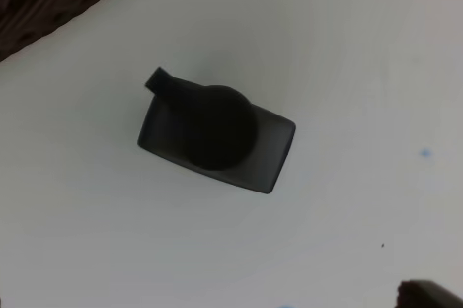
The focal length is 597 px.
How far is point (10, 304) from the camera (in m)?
0.348
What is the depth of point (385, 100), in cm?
33.1
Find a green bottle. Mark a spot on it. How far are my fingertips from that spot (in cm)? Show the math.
Where the fingertips would meet: pixel (194, 305), depth ≈ 12.4 cm
Green bottle: pixel (214, 127), depth ≈ 20.4 cm
Ahead = object depth - fingertip depth = 20.4 - 12.4 = 8.0 cm
Right of the fingertips ≈ 0.9 cm
Down from the fingertips ≈ -4.1 cm
Total distance = sqrt(ahead^2 + right^2 + down^2) = sqrt(8.0^2 + 0.9^2 + (-4.1)^2) = 9.0 cm
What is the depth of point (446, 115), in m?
0.329
